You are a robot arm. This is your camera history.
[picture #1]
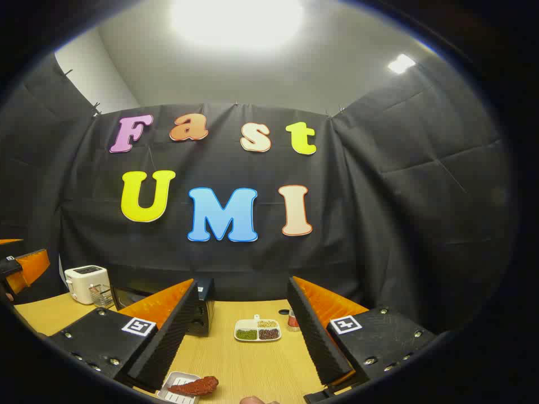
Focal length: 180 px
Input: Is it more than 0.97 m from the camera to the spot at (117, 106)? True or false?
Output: True
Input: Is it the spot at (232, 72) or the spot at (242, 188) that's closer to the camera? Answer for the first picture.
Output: The spot at (242, 188)
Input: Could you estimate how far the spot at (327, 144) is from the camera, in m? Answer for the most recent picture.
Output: 1.085 m
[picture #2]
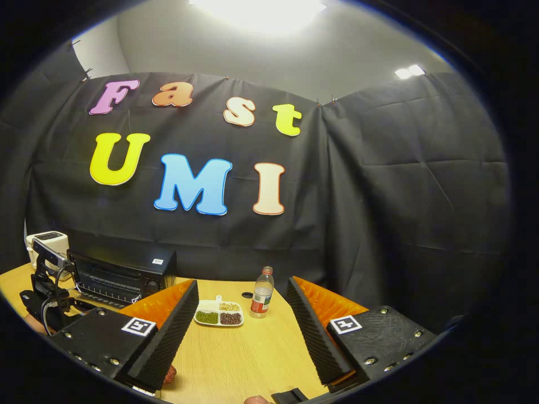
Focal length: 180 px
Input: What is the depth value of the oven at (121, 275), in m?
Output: 0.317 m
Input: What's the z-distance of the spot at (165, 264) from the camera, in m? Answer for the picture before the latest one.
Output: 0.727 m
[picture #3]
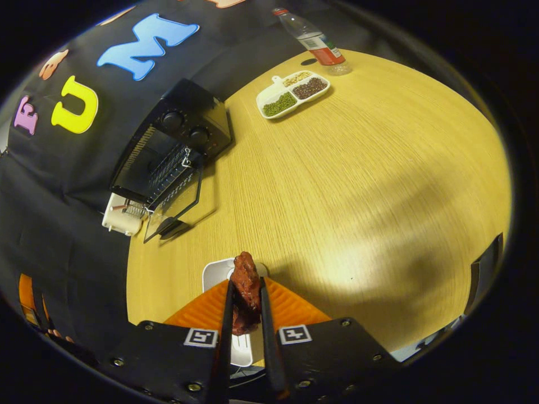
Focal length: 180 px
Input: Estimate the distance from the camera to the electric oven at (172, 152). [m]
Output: 0.465 m
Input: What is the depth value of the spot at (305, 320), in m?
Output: 0.078 m
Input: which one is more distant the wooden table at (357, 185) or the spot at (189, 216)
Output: The spot at (189, 216)
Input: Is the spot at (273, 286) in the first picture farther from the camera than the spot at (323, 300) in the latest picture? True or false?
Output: True
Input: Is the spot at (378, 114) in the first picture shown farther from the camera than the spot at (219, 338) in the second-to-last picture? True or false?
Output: True
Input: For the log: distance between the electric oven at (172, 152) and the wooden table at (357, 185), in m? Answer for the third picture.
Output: 0.503 m
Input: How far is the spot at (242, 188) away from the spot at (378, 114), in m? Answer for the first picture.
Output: 0.961 m
